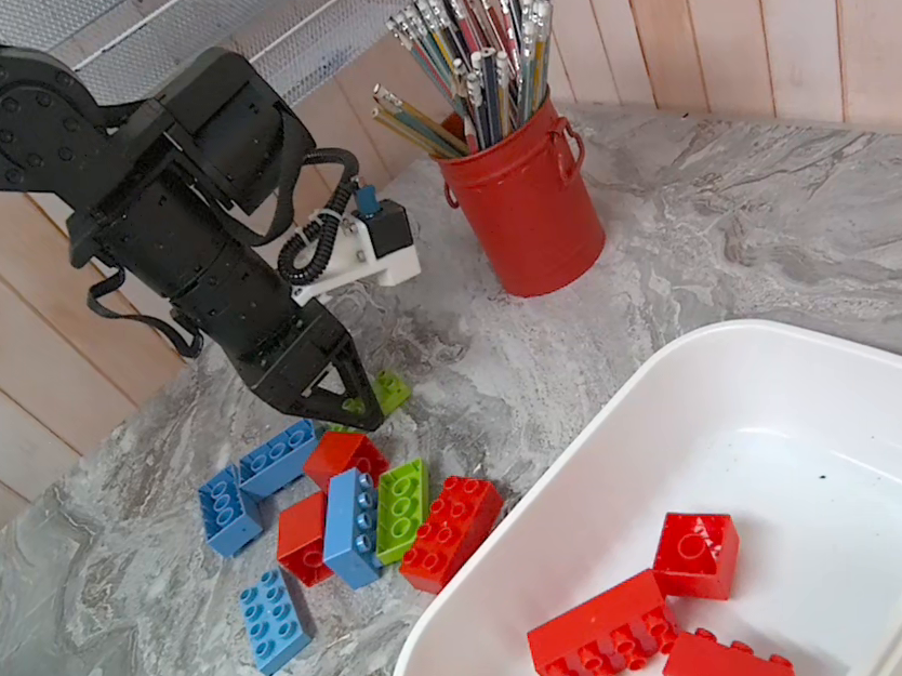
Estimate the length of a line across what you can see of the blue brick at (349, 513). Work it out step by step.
Real size ≈ 6.8 cm
Opposite edges: (347, 471), (353, 587)
Size in pixels = √((353 - 347)² + (587 - 471)²) = 116 px
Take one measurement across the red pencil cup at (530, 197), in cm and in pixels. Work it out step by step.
Real size ≈ 11.1 cm
Opposite edges: (498, 142), (578, 277)
Size in pixels = √((578 - 498)² + (277 - 142)²) = 157 px
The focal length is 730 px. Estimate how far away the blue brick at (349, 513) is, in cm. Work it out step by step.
Depth = focal length × real size / size in pixels = 730 × 6.8 / 116 = 42.8 cm
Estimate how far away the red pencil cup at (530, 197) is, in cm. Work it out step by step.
Depth = focal length × real size / size in pixels = 730 × 11.1 / 157 = 51.6 cm
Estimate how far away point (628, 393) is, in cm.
35.8
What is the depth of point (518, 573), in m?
0.34
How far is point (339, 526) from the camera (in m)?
0.43
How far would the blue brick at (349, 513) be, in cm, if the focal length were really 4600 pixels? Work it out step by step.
Depth = focal length × real size / size in pixels = 4600 × 6.8 / 116 = 269.7 cm
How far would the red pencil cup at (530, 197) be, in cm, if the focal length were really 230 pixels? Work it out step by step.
Depth = focal length × real size / size in pixels = 230 × 11.1 / 157 = 16.3 cm
